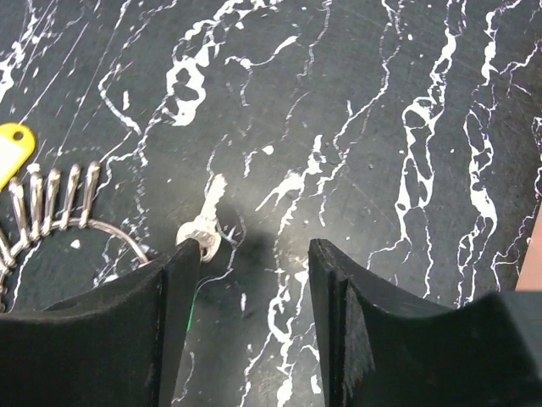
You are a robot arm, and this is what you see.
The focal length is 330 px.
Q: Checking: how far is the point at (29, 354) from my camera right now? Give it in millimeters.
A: 45 mm
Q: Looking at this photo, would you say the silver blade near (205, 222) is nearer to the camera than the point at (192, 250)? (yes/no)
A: no
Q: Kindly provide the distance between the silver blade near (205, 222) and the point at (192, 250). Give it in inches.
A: 2.8 in
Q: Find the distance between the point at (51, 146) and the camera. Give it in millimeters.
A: 190 mm
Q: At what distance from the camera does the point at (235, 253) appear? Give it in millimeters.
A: 203 mm
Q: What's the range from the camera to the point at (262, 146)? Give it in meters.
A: 0.210 m
